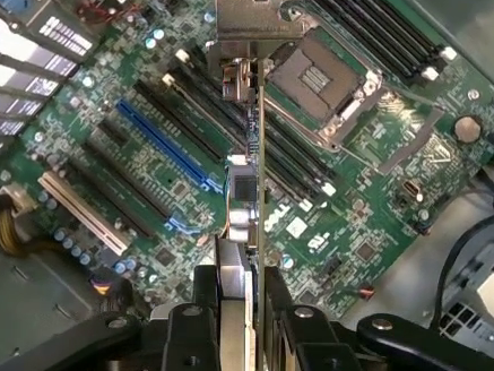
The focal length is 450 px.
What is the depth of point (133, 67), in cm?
34.9
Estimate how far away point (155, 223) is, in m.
0.35
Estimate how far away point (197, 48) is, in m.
0.33
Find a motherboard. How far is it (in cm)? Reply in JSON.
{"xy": [383, 121], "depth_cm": 34.3}
